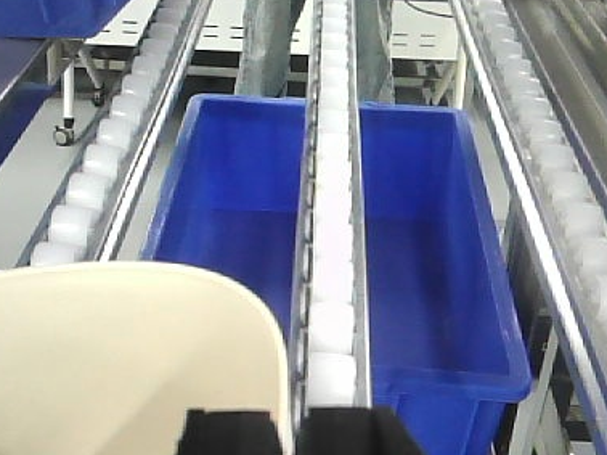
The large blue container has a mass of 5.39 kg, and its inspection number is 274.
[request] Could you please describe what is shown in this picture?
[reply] The picture shows a blue container beneath metal rails lined with white rollers, with a smooth cream object in the foreground and a person's legs in the background.
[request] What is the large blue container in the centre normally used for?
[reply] Holding or storing items
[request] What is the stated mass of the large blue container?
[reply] 5.39 kg
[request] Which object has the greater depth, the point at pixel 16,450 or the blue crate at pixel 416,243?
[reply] The blue crate
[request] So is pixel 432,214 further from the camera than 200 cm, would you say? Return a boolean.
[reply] False
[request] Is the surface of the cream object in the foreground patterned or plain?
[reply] Its surface is plain.
